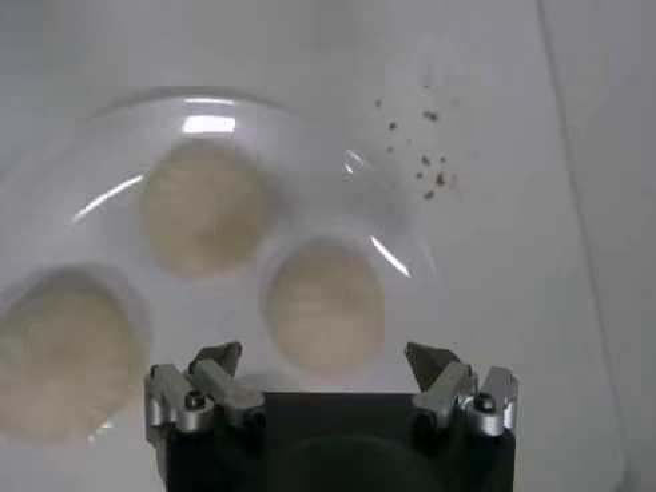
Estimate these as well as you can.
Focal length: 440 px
**Question:** What's the range from the camera to the spot at pixel x=114, y=435?
(A) 39 centimetres (B) 60 centimetres (C) 91 centimetres (D) 26 centimetres
**Answer:** D

**Question:** Which has the larger depth value, the spot at pixel x=246, y=169 or the spot at pixel x=616, y=87?
(A) the spot at pixel x=246, y=169 (B) the spot at pixel x=616, y=87
**Answer:** B

**Question:** Any idea how far the spot at pixel x=114, y=435 is from the spot at pixel x=146, y=181?
(A) 8 centimetres (B) 58 centimetres (C) 16 centimetres (D) 30 centimetres
**Answer:** C

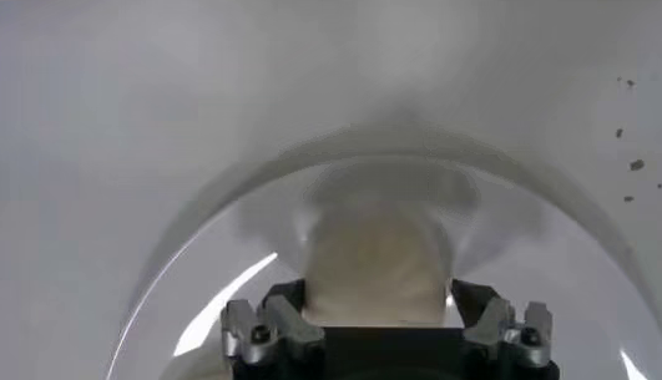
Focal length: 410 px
**Question:** What's the range from the camera to the spot at pixel x=555, y=4?
(A) 8 centimetres (B) 24 centimetres (C) 14 centimetres
**Answer:** B

**Question:** Any idea how far the spot at pixel x=660, y=193 is from the spot at pixel x=571, y=297?
(A) 9 centimetres (B) 5 centimetres
**Answer:** A

